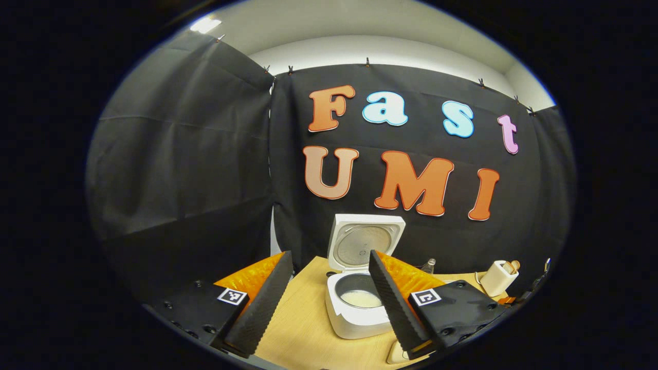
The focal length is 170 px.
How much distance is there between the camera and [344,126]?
2.706 ft

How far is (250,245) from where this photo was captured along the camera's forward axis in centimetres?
81.9

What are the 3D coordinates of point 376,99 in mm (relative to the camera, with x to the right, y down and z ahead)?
(258, -539, 745)

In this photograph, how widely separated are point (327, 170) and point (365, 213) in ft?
1.075

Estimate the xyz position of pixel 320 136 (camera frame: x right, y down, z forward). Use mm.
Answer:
(-48, -326, 889)

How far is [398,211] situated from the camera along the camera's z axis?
747 millimetres

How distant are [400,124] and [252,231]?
1.036m

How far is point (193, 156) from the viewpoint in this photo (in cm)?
49.0

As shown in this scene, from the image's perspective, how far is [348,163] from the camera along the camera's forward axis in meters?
0.824

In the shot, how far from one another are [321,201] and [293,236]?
371mm

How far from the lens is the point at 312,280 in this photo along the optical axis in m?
0.633

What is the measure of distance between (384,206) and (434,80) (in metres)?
0.899

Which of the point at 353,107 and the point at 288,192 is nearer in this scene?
the point at 353,107

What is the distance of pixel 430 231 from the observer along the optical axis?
0.690m

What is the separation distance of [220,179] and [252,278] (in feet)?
2.320

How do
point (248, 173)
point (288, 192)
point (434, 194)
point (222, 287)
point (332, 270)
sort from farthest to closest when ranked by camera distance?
point (288, 192), point (248, 173), point (332, 270), point (434, 194), point (222, 287)

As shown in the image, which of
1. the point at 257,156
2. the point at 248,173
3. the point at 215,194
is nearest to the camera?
the point at 215,194

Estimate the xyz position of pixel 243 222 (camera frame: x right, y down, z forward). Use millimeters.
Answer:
(-450, 215, 775)

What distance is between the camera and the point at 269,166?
39.72 inches

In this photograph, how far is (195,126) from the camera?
479mm

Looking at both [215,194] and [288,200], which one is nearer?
[215,194]

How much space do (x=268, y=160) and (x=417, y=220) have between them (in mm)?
958

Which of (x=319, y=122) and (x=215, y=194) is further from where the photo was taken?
(x=319, y=122)
